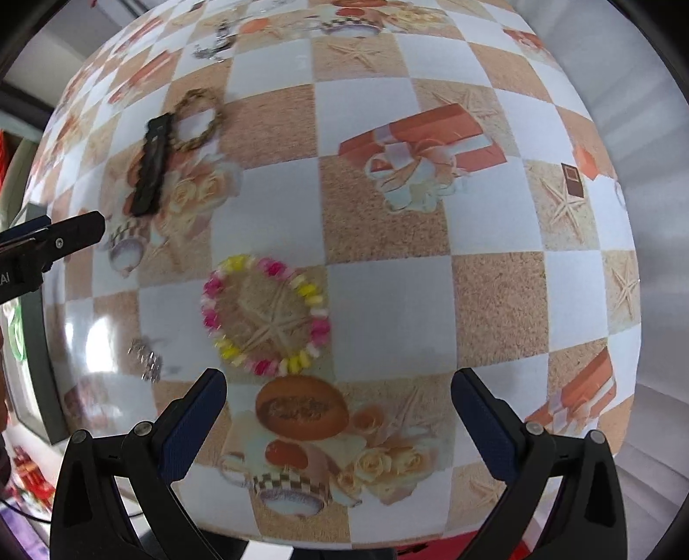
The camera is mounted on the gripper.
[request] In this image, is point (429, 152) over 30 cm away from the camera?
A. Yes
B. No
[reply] B
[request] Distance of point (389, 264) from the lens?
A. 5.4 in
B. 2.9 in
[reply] A
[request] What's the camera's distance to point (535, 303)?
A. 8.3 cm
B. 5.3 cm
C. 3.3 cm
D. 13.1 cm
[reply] D
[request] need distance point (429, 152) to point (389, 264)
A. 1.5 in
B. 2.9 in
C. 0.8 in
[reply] B
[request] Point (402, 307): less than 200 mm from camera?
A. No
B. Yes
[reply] B
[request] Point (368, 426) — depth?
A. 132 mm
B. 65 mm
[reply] A
